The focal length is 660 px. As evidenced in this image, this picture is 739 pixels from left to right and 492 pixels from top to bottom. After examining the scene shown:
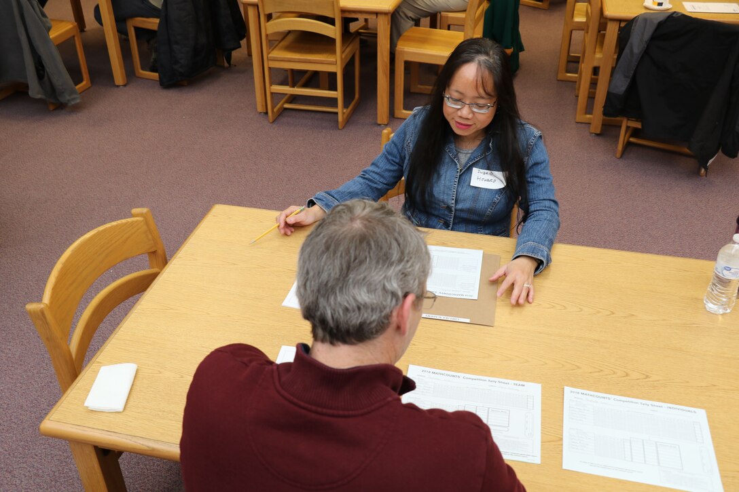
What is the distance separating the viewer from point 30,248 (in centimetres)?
300

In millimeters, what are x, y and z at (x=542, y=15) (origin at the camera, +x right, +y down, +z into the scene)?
(1483, -1982, 5676)

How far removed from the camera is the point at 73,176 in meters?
3.54

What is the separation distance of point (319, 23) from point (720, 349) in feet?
9.21

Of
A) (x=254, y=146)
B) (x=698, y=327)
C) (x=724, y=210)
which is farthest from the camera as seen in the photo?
(x=254, y=146)

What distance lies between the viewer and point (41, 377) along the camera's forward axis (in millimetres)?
2348

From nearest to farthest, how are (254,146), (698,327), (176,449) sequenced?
(176,449) → (698,327) → (254,146)

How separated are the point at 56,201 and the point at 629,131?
3087mm

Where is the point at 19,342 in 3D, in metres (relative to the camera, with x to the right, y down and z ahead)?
(-1.32, 0.36, 2.50)

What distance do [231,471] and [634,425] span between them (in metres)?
0.75

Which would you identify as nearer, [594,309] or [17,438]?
[594,309]

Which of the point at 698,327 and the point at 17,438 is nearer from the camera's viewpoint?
the point at 698,327

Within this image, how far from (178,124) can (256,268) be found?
8.80 feet

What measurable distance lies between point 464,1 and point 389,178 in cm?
268

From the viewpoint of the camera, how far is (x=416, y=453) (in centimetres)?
83

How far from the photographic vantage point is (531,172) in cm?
184

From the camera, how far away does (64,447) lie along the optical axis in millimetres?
2105

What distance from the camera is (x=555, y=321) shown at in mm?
1476

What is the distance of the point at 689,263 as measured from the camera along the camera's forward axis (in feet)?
5.44

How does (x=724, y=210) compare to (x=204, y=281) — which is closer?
(x=204, y=281)

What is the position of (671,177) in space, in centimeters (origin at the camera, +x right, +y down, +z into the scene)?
(160, -36, 352)

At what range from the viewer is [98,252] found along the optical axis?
63.1 inches

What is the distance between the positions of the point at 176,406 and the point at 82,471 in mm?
268
